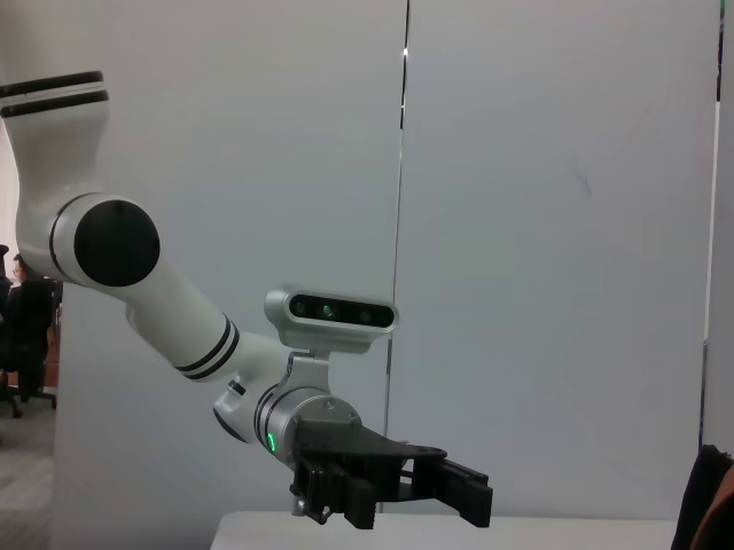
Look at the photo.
Range to the spot at pixel (365, 187)? 85.8 cm.
Please give distance of the spot at pixel (242, 214) from the spot at pixel (467, 151). 28.9 cm.
Now find how far the spot at pixel (94, 476) is from the spot at pixel (512, 291). 54.9 cm.
How far is the spot at pixel (242, 214) from where the picture was taken? 84.5 cm.
How far back from the lens is the spot at pixel (512, 291)? 86.9 cm.
How far does the spot at pixel (353, 80) lie from the point of view of this shot? 85.8 cm.
Find the depth of the spot at pixel (467, 151). 86.9 cm.
